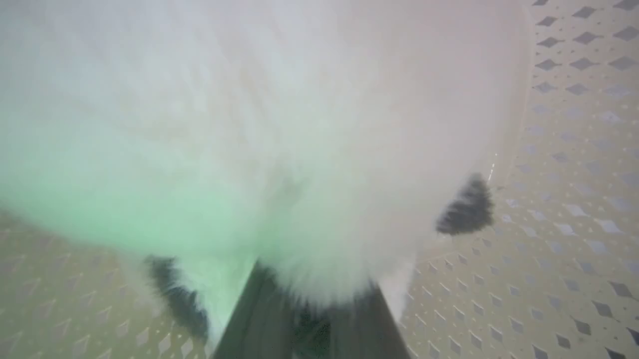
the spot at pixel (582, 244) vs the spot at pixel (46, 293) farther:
the spot at pixel (582, 244)
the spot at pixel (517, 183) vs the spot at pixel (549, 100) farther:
the spot at pixel (517, 183)
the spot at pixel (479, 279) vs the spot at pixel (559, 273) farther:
the spot at pixel (479, 279)
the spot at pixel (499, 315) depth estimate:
13.1 cm
